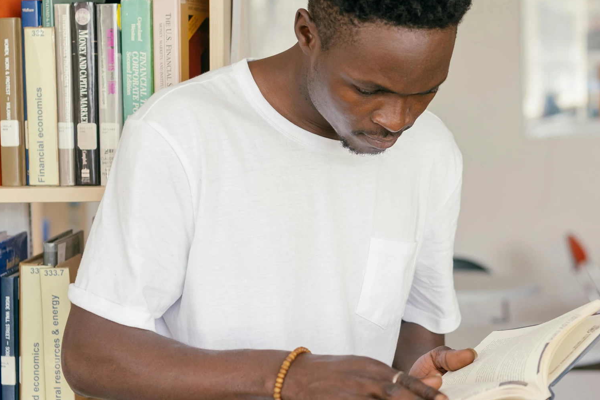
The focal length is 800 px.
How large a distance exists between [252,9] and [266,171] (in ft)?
13.5

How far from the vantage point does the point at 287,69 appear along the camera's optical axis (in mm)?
1206

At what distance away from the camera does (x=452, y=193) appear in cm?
135

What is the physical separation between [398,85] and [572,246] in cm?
369

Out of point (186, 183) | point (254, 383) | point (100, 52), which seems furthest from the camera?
point (100, 52)

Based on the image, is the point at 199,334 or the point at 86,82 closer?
the point at 199,334

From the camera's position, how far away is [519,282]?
3695 millimetres

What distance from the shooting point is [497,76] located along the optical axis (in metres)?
5.10

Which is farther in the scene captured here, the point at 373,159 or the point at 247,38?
the point at 247,38

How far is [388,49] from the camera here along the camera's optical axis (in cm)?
101

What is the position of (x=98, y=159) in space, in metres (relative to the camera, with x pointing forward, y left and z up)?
(1.44, 0.35, 0.07)

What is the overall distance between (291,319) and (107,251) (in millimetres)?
295

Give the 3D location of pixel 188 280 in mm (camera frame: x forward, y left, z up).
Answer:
(1168, 159, -116)

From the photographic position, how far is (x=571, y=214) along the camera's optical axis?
17.0 feet

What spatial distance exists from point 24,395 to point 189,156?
632mm

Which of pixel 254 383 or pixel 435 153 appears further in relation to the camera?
pixel 435 153

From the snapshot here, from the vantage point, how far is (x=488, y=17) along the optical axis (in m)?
5.07

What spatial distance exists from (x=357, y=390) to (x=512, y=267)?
15.0 feet

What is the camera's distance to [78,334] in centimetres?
108

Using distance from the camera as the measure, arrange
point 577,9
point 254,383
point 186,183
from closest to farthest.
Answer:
point 254,383 < point 186,183 < point 577,9

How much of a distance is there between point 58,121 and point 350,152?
55 centimetres

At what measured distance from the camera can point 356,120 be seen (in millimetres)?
1075

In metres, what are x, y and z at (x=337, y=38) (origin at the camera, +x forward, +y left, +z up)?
(1.05, -0.05, 0.21)
